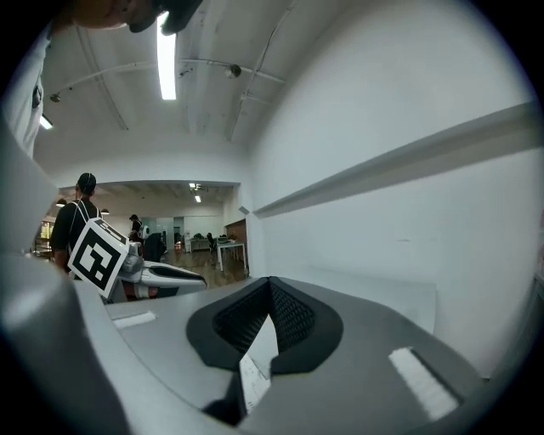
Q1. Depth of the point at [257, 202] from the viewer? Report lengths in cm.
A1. Close to 228.8 cm.

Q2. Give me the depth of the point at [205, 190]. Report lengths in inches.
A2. 195.8 in.

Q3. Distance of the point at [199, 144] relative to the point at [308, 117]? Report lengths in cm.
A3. roughly 237.2 cm

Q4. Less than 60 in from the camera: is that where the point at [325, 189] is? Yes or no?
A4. Yes.

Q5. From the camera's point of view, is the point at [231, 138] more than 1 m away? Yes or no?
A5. Yes.

